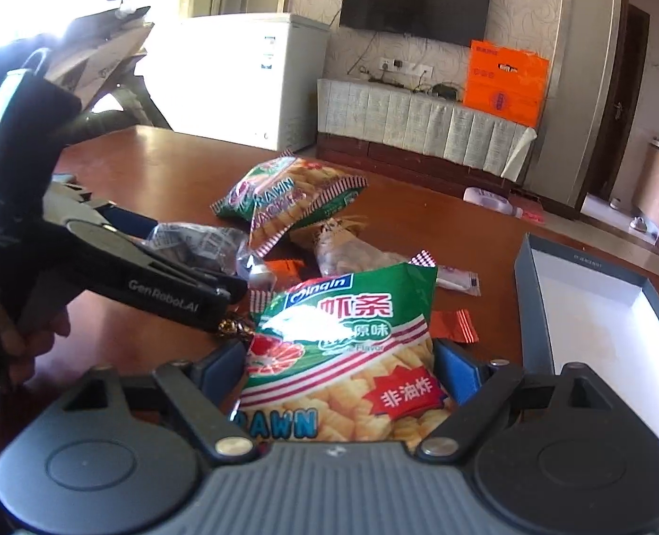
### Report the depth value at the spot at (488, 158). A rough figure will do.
63 in.

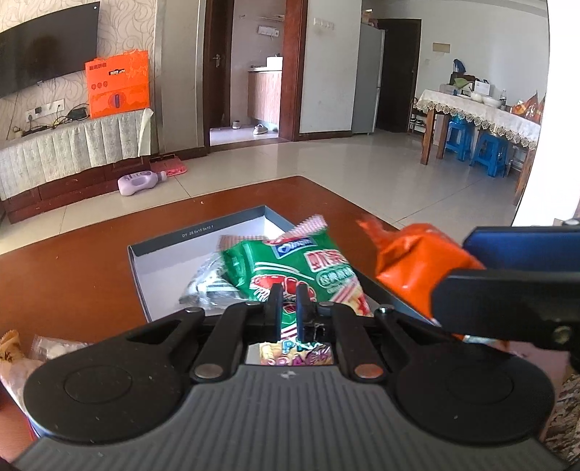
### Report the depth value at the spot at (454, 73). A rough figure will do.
119 in.

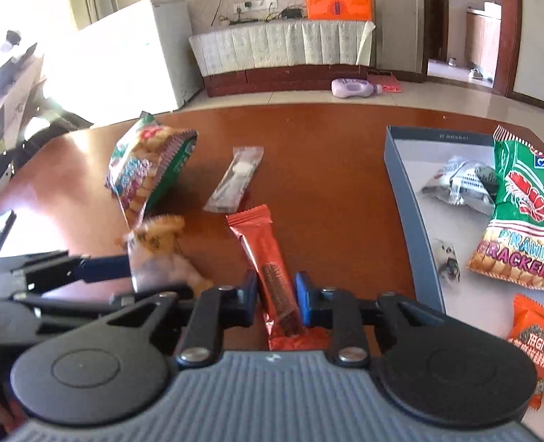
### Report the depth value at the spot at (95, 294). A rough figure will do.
7 in.

